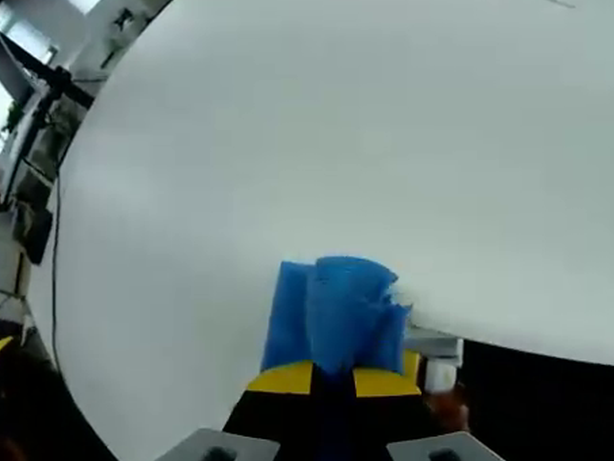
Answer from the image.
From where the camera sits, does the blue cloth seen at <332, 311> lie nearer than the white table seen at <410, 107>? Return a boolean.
true

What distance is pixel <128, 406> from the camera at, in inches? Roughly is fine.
about 7 inches

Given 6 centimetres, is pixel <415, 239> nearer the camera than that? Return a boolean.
false

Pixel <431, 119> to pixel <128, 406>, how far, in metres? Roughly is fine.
about 0.32 metres

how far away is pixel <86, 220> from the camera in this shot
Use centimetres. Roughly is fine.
about 27 centimetres

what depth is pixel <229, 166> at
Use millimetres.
about 197 millimetres

